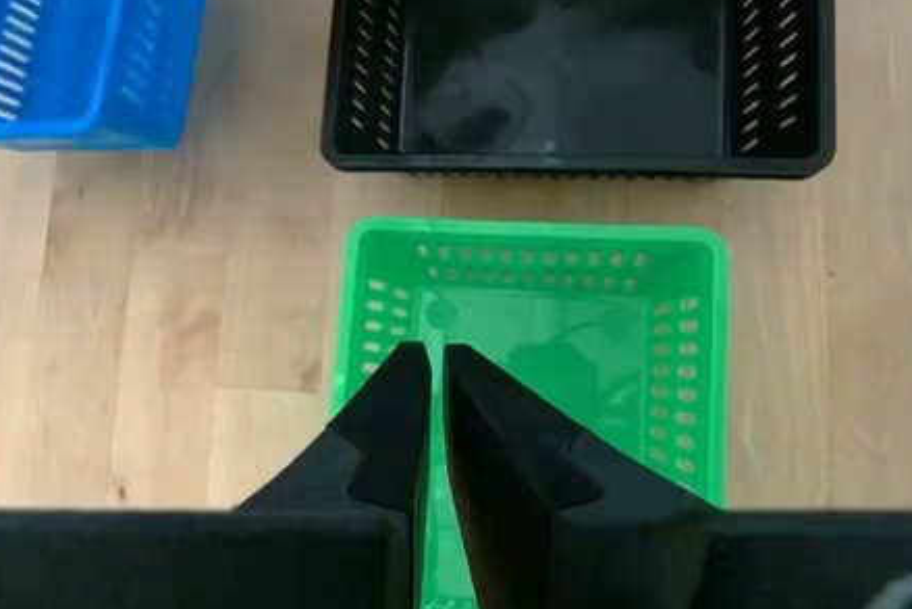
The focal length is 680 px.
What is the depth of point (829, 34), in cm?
19.2
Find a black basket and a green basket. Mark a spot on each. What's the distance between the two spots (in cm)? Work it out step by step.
Black basket: at (582, 32), depth ≈ 26.4 cm
Green basket: at (586, 302), depth ≈ 24.8 cm
Difference in the image plane ≈ 10.5 cm
Depth difference = 26.4 − 24.8 = 1.6 cm
Total distance = √(difference in the image plane² + depth difference²) = √(10.5² + 1.6²) = 10.6 cm
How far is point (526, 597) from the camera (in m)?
0.068
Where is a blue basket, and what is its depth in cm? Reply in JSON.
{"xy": [42, 59], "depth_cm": 29.6}
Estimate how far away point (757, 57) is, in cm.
23.1
